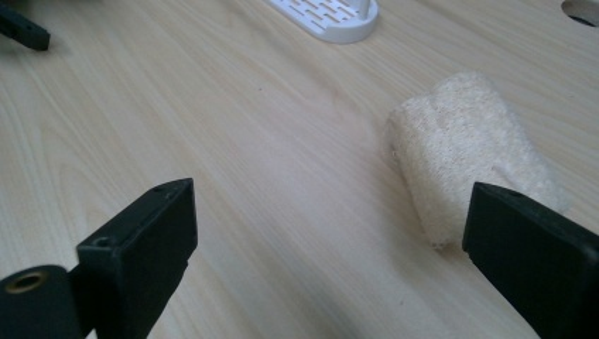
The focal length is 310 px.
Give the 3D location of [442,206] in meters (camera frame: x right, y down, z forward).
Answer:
(0.066, 0.017, 0.141)

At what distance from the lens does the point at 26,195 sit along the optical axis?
19.0cm

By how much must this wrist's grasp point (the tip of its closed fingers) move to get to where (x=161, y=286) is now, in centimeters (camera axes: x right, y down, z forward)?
(-4.1, 2.1, -4.1)

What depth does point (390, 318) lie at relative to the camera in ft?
0.511

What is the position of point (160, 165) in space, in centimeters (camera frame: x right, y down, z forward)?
(-9.1, -0.2, 20.2)

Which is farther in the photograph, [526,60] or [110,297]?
[526,60]

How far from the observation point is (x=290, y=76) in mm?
247

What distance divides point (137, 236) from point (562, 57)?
352mm

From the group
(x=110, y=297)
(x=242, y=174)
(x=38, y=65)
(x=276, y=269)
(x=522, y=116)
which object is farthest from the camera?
(x=38, y=65)

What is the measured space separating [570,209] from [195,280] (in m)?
0.228

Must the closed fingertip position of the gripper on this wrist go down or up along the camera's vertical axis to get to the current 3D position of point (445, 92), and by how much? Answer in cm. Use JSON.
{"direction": "up", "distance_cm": 4.6}

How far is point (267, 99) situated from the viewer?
234 mm

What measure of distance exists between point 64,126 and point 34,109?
33 millimetres

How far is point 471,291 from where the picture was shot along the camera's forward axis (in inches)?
6.42

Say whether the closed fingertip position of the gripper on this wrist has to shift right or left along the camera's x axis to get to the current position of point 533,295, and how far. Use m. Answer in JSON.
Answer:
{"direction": "right", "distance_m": 0.043}

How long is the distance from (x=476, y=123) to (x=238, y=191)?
137 millimetres

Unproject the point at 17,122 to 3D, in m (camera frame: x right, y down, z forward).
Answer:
(-0.204, -0.034, 0.221)

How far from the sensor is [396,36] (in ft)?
0.912

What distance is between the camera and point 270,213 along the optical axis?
0.185m

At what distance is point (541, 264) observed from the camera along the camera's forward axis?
0.066 meters

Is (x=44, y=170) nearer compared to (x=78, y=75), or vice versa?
(x=44, y=170)

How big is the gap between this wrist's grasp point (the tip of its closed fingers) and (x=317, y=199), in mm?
79

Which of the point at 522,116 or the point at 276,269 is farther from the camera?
the point at 522,116

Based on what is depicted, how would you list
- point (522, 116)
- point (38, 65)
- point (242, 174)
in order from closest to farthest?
point (242, 174), point (522, 116), point (38, 65)

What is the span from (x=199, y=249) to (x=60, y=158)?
12.0 centimetres

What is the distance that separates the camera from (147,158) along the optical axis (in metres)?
0.205
